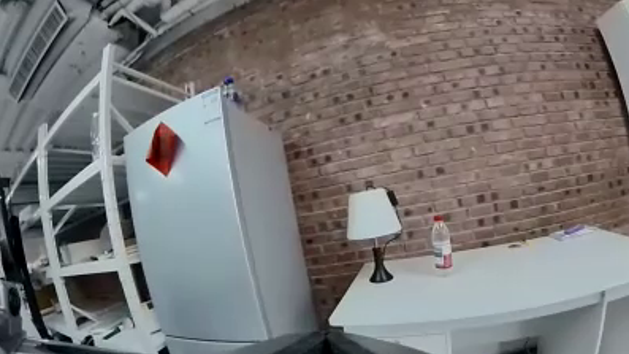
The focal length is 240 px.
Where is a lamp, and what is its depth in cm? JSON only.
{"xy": [374, 219], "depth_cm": 83.7}
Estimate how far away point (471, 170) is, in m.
1.073
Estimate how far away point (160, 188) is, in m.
0.748
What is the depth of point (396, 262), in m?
1.121
